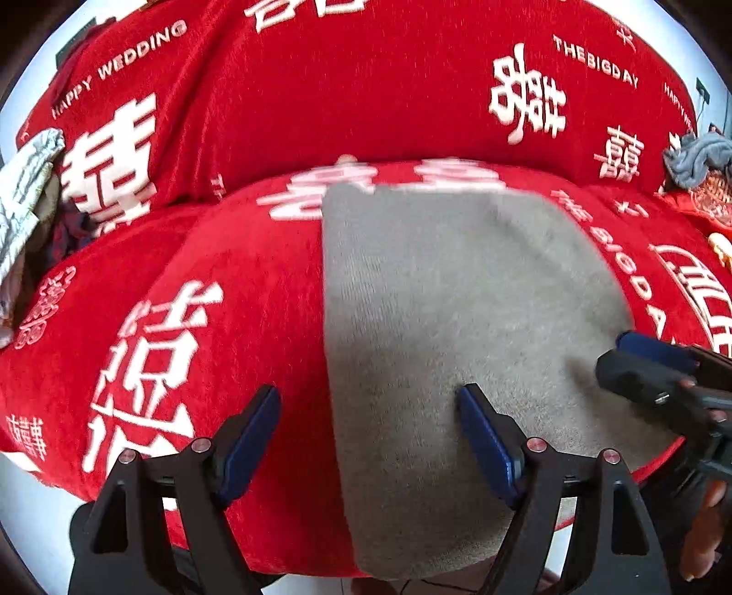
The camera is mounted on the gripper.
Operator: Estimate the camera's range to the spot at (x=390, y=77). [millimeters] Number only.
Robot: 328
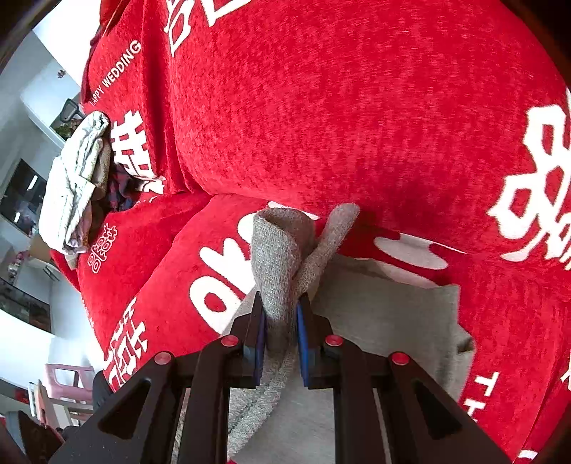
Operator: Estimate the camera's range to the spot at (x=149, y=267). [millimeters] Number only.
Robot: 441
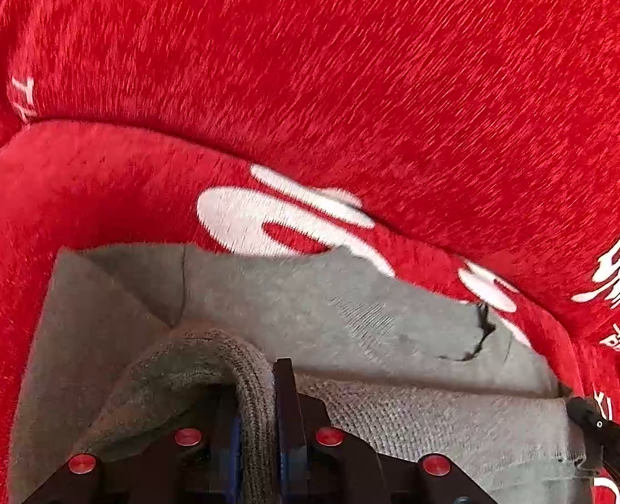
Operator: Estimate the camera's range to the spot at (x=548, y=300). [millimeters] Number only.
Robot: 331
